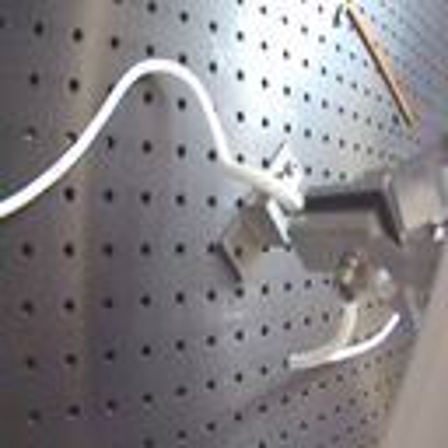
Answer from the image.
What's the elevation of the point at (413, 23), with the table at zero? Approx. 0.0cm
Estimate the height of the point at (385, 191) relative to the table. Approx. 15.8cm
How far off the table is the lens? Approx. 21.8cm
